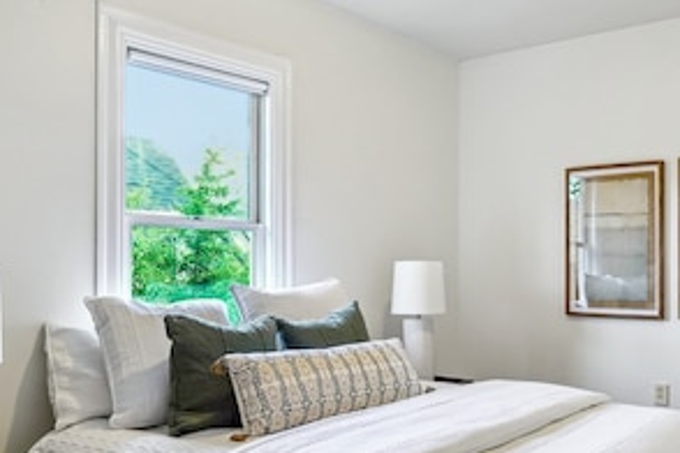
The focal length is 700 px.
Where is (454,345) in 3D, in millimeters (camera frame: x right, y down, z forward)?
(787, 809, 4659)

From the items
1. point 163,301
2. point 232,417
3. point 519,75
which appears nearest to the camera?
point 232,417

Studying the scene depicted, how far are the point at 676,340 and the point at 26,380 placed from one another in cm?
314

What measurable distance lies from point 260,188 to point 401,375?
1371 millimetres

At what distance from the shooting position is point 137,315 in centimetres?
271

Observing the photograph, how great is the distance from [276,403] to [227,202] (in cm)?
143

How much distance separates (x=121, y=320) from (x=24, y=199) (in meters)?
0.58

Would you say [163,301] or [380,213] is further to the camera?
[380,213]

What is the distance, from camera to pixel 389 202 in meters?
4.26

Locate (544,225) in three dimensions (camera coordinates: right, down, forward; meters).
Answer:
(1.31, -0.01, 4.33)

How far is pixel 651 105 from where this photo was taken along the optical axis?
3.87m

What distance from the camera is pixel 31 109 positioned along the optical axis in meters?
2.86

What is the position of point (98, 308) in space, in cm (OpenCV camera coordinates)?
(-84, 30, 269)

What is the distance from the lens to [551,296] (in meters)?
4.27

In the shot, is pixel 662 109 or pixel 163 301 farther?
pixel 662 109

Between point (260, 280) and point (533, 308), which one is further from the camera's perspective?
point (533, 308)

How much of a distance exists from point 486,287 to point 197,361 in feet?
8.34

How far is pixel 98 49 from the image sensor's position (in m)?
3.04

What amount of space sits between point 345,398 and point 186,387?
54 cm

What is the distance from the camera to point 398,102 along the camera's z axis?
4.36m

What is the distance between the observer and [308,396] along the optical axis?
7.85 feet

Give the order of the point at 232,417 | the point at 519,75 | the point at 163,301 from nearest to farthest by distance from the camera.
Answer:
the point at 232,417, the point at 163,301, the point at 519,75

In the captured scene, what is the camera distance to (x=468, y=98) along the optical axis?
4765mm
